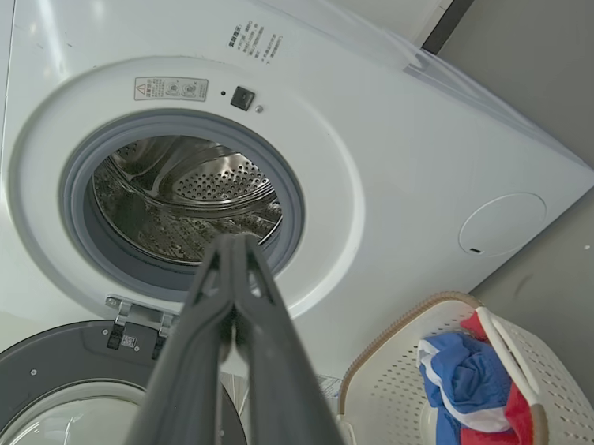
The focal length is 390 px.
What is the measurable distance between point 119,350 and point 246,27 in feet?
1.640

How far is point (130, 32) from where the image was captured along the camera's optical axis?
360mm

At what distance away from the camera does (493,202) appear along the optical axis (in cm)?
55.2

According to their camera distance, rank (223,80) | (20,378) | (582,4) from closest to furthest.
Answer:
(223,80) → (20,378) → (582,4)

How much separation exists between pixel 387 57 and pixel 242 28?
151mm

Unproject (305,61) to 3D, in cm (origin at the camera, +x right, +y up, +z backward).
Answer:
(0.7, 16.2, -40.2)

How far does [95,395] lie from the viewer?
21.16 inches

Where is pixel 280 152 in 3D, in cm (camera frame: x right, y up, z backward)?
(-2.2, 8.6, -48.5)

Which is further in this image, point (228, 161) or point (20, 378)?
point (228, 161)

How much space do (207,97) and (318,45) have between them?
130 millimetres

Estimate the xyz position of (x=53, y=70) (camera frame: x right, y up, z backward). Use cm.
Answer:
(-25.2, 16.0, -37.1)

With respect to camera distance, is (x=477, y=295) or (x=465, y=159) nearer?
(x=465, y=159)

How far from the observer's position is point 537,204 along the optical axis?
22.21 inches

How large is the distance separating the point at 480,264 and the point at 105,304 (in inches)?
23.51

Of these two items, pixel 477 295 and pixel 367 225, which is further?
pixel 477 295

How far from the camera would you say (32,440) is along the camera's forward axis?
0.462 meters

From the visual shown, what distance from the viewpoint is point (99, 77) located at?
39.3 centimetres

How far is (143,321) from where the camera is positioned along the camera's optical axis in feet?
2.079

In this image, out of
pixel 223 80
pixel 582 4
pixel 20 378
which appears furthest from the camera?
pixel 582 4

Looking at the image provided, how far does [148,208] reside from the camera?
87.7 centimetres

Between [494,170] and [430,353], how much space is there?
0.838 ft

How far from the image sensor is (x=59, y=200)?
0.488 metres

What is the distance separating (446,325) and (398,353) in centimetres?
9.0
